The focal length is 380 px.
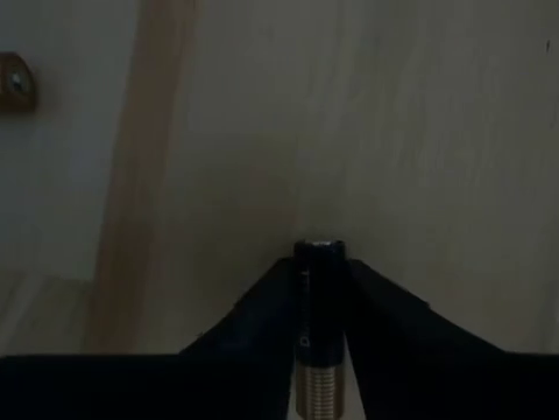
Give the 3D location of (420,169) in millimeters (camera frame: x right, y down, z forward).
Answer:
(37, -10, 98)

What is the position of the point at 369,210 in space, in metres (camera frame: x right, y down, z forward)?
(0.023, 0.000, 0.098)

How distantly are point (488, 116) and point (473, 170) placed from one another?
15mm

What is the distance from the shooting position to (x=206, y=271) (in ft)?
0.319

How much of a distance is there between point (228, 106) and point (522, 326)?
3.91 inches

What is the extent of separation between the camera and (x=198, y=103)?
93 millimetres

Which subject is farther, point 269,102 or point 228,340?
point 269,102

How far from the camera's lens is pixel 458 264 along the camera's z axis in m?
0.101

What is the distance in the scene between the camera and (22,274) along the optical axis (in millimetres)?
95

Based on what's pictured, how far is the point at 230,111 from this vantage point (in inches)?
3.68

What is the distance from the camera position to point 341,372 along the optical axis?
98 mm

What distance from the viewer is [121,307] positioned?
0.319 ft

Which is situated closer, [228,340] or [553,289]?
[228,340]

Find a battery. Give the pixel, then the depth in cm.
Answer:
[318, 327], 9.4 cm

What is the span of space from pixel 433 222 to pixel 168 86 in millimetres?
76

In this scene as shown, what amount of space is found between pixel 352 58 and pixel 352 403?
9.2 centimetres

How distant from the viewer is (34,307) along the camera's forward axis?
9.6 centimetres
